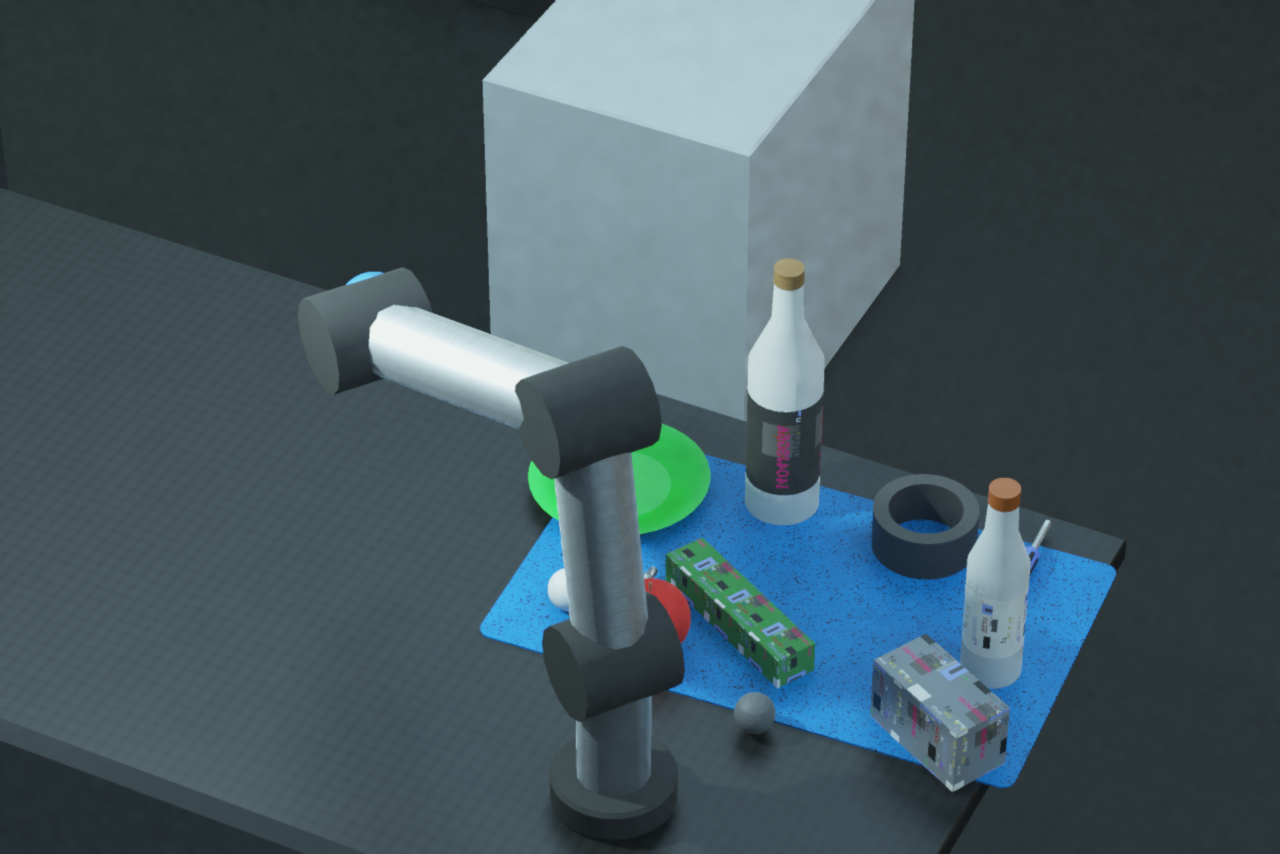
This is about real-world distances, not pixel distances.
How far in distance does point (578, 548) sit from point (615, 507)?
5.4cm

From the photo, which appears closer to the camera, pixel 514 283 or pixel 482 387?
pixel 482 387

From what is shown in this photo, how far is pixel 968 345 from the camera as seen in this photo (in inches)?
218.62

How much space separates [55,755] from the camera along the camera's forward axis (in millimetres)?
2866

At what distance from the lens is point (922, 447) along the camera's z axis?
17.638ft

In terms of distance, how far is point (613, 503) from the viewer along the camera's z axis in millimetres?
3353

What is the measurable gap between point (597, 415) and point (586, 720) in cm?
33.9

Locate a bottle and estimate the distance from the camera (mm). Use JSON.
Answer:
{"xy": [997, 592], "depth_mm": 3617}

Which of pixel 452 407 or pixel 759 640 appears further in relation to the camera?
pixel 452 407

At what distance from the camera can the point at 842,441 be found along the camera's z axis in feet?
17.672

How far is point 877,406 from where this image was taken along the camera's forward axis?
17.867ft

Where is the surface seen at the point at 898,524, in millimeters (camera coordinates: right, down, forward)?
(263, 99, 3880)

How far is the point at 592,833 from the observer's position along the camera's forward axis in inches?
139.35

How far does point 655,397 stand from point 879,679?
459mm

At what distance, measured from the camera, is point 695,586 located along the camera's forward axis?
3.763 metres

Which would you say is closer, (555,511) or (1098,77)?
(555,511)

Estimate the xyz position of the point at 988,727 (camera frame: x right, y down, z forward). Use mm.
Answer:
(326, 281, 3566)

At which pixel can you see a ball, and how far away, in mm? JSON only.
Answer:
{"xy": [754, 713], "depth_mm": 3623}

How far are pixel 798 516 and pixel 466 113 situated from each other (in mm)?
2245
